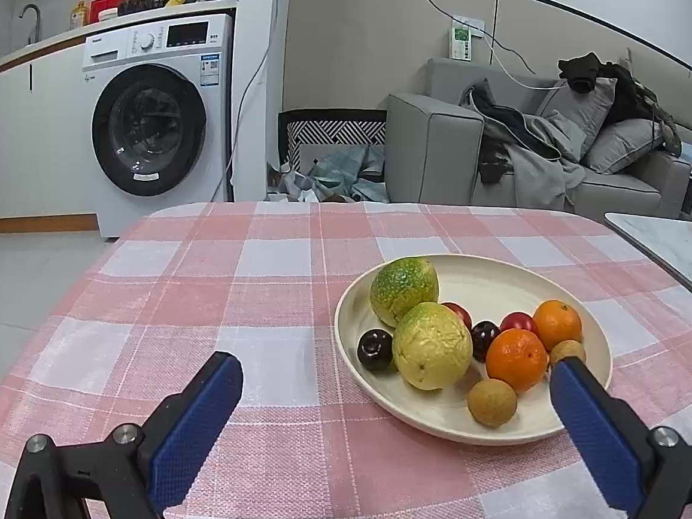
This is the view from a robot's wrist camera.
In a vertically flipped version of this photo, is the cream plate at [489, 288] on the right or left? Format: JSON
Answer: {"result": "right"}
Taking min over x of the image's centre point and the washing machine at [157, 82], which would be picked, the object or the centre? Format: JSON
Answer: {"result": "the object"}
